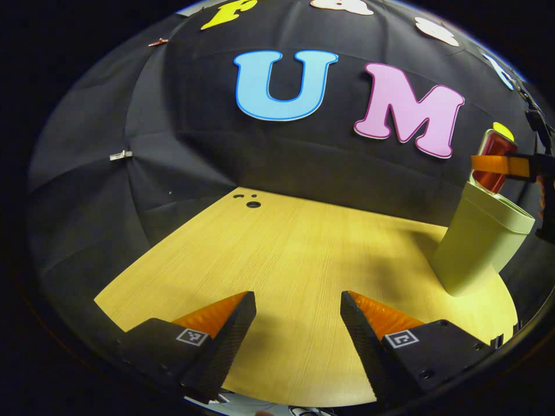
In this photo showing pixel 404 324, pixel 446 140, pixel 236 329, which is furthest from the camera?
pixel 446 140

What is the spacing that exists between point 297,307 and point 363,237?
34.0 centimetres

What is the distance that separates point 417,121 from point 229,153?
2.219 ft

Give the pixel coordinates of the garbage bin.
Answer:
[478,242]

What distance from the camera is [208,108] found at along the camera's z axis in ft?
1.865

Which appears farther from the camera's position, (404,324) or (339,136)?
(339,136)

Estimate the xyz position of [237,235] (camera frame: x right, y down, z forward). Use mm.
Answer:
(-111, 85, 499)

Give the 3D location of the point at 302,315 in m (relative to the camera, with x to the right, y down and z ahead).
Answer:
(0.040, 0.219, 0.278)

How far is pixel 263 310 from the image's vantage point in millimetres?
286

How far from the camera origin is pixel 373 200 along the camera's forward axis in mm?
622

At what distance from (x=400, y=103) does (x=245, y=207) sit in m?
0.661

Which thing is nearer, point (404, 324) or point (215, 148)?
point (404, 324)

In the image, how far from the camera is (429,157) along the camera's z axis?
0.443m

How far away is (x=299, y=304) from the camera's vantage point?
303 millimetres

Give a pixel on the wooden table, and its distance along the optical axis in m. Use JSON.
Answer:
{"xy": [285, 255], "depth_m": 0.438}

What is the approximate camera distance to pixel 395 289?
1.052 feet

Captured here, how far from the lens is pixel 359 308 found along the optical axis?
0.107 metres

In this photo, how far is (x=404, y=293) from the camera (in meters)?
0.305

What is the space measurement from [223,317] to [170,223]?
2.495ft
